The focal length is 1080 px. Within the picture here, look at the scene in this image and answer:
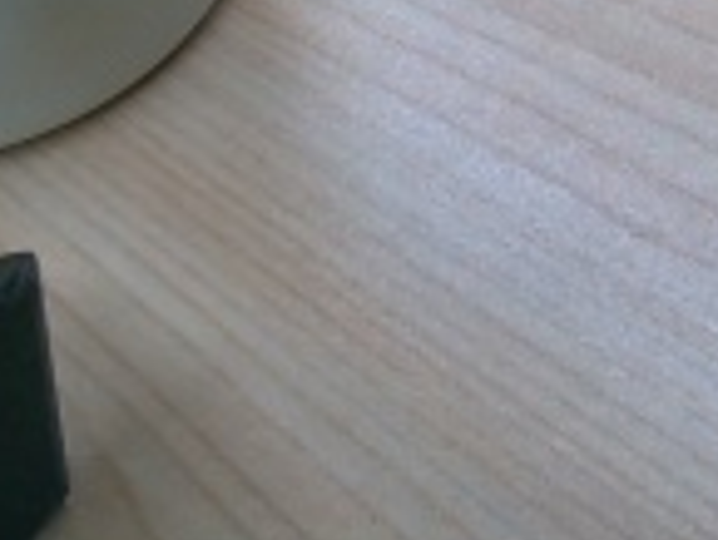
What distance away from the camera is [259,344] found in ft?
0.34

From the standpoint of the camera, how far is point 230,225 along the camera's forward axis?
0.360 ft

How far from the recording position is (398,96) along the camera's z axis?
0.11 m

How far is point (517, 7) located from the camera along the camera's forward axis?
11.7 cm

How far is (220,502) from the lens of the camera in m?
0.10

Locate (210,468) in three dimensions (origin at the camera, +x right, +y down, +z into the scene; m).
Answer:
(-0.013, 0.018, 0.100)

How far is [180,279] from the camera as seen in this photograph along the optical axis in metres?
0.11

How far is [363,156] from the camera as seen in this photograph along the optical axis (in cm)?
11.1

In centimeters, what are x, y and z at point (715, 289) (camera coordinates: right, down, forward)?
(3.5, 0.2, 10.2)

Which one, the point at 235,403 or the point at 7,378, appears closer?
the point at 7,378

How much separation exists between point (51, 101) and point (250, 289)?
2.7 centimetres

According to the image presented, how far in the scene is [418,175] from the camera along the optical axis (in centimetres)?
11.0

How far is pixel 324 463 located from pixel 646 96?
5.0 cm

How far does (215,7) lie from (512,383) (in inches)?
2.11

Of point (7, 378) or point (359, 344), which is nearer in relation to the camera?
point (7, 378)

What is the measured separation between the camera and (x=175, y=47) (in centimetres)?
11.6

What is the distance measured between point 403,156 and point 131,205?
0.091ft

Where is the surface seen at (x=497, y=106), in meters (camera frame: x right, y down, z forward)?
(0.015, -0.017, 0.112)

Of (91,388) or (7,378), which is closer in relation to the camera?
(7,378)

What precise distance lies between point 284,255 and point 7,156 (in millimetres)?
31

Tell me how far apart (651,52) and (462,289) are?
0.03 m
